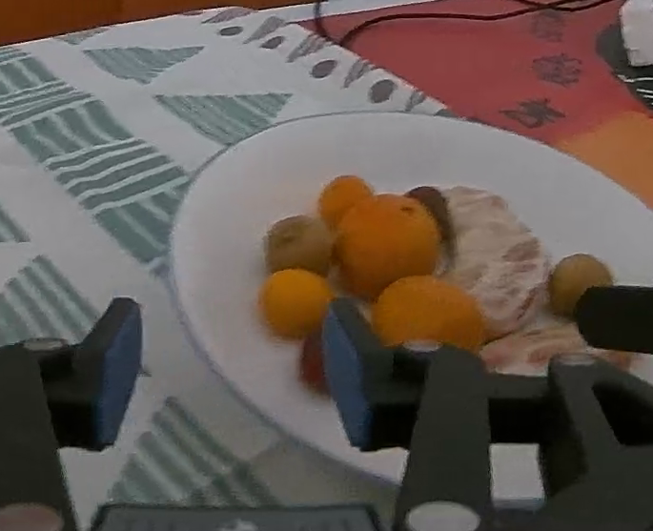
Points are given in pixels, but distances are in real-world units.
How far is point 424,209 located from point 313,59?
0.203 meters

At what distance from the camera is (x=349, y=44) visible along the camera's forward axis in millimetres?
503

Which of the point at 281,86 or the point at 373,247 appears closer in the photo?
the point at 373,247

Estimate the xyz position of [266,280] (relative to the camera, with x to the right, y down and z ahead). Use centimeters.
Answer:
(-2.1, 0.5, 24.5)

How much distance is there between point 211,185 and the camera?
0.260 meters

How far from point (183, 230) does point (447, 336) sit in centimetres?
9.3

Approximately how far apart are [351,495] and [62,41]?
1.158ft

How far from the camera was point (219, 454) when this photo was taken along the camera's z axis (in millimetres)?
211

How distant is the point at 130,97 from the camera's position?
0.369 meters

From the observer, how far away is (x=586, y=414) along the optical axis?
85mm

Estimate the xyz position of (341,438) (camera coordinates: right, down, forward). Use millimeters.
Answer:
(5, 46, 186)

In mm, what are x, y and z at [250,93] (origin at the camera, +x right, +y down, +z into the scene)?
(-43, -98, 395)

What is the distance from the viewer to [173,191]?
312 mm

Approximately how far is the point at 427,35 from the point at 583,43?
0.160 metres

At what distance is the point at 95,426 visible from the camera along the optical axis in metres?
0.097

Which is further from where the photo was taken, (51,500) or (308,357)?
(308,357)

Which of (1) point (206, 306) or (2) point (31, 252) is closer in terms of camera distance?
(1) point (206, 306)

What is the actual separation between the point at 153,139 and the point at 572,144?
0.254 meters

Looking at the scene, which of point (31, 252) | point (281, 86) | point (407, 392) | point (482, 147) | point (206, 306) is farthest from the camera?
point (281, 86)

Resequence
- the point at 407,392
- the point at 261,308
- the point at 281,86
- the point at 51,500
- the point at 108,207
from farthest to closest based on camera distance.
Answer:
the point at 281,86 → the point at 108,207 → the point at 261,308 → the point at 407,392 → the point at 51,500

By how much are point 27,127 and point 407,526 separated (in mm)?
322

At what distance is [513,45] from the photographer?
0.550 m

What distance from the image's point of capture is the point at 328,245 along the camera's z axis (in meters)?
0.259
